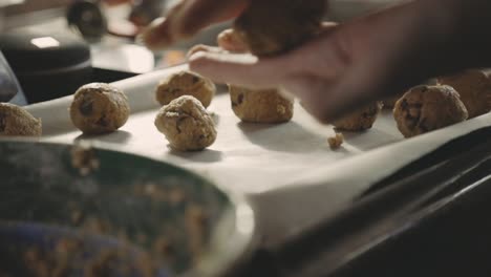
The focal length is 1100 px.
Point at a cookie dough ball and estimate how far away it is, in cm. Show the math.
Pixel: (428, 109)
Opposite edges: (395, 116), (463, 103)
Span in pixels = sqrt((463 - 395)**2 + (116 - 103)**2) = 69 px
Physical span ~ 4.0 cm
Depth = focal length * physical span / span in pixels = 1100 * 4.0 / 69 = 63.8 cm
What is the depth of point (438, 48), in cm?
42.3
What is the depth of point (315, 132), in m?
0.67
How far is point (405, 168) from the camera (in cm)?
52.5
